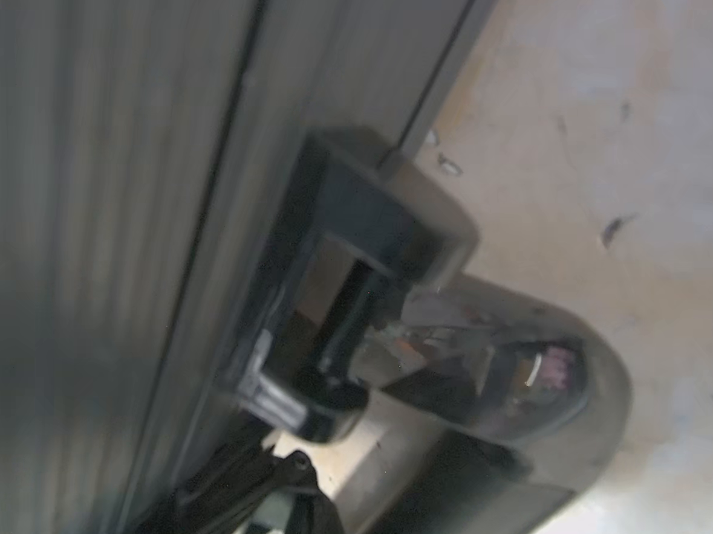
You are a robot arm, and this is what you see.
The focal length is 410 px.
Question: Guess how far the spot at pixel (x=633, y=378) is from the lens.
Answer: 0.079 m

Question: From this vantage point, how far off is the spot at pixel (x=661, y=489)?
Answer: 0.084 m

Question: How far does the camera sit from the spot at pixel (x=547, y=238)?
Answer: 0.078 m

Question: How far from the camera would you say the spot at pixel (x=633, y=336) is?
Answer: 0.077 m

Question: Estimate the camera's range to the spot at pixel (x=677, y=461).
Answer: 0.081 m

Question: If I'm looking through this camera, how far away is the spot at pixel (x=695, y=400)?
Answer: 0.077 m

